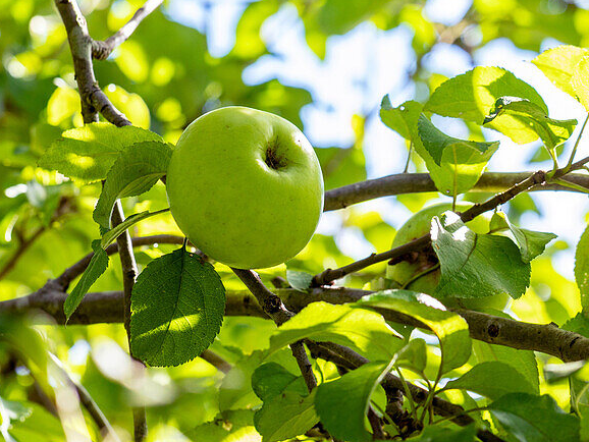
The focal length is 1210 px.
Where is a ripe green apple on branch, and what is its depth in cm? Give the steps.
Location: (245, 186)
Edge pixels: (200, 117), (290, 258)
Size in pixels = √((290 - 200)² + (258 - 117)²) = 167 px
Real size ≈ 8.0 cm
Depth = focal length × real size / size in pixels = 1210 × 8.0 / 167 = 58.0 cm
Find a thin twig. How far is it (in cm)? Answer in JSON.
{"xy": [135, 410], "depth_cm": 61.8}
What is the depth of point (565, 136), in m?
0.59
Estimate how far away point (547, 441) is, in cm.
48.2
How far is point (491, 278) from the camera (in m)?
0.56
